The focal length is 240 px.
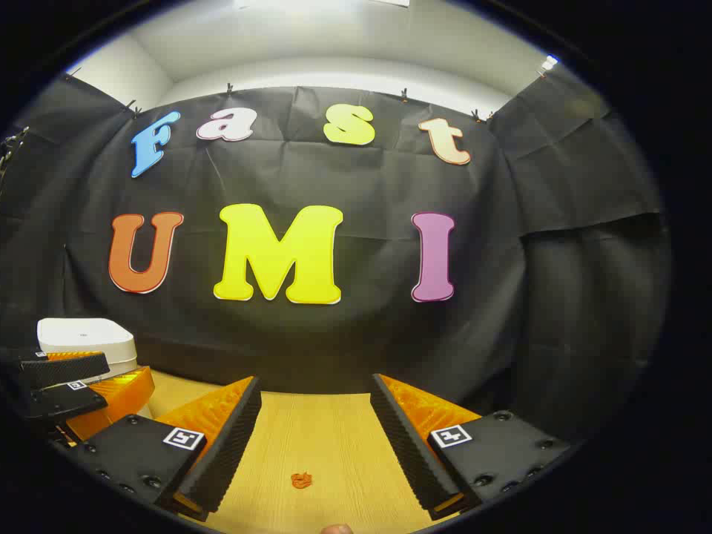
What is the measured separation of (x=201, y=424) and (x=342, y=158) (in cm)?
85.8

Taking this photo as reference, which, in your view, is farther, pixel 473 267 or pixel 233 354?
pixel 473 267

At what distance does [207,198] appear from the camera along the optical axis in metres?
0.65

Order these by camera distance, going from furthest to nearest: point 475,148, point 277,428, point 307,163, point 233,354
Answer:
point 475,148 → point 307,163 → point 233,354 → point 277,428

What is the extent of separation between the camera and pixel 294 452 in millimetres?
394

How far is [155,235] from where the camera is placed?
0.59 metres

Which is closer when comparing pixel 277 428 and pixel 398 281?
pixel 277 428

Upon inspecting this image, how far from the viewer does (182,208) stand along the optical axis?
0.63 metres

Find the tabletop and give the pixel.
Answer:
(315, 423)

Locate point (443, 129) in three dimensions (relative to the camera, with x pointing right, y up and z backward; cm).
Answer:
(40.6, 66.8, -81.8)

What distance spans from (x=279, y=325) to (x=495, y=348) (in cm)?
86.3

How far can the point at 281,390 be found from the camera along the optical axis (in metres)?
0.70

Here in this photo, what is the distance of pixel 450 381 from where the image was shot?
2.628 feet

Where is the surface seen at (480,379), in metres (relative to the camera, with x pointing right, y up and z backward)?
(0.563, -0.532, -0.820)

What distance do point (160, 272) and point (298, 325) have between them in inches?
20.00

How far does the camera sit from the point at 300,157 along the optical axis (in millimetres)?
731

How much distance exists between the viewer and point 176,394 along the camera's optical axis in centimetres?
49.6

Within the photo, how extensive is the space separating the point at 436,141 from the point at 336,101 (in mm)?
460
